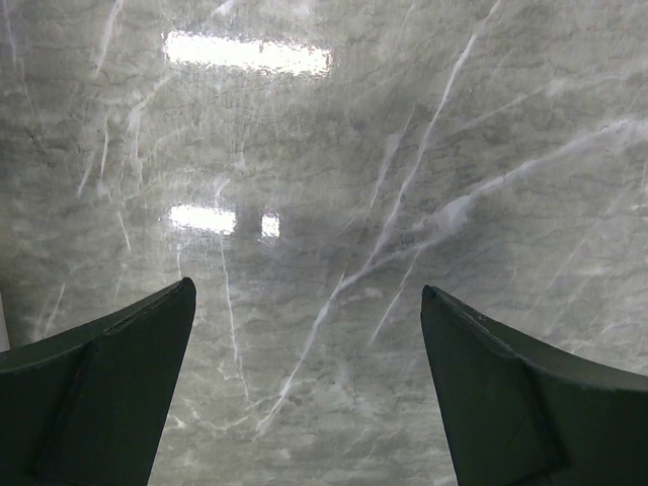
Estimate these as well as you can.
Find the distance between point 145,191 and the camera. In cm, please. Return JSON.
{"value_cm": 18.6}

Find the distance between point 374,414 and the camera. In cm, please. Return JSON.
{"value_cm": 22.6}

Find the distance between point 497,402 and the camera. In cm, please. Return JSON.
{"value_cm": 8.4}

Find the distance between point 492,228 and the camera. In cm, please. Return JSON.
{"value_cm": 18.8}

Find the distance between point 420,208 and the camera. In cm, please. Return JSON.
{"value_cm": 18.6}

